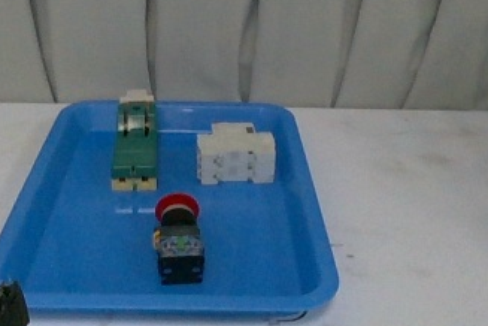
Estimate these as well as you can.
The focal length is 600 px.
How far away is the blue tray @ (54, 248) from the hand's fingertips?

17 in

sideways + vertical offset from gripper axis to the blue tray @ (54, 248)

5 in to the left / 10 in down

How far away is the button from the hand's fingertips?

15 in

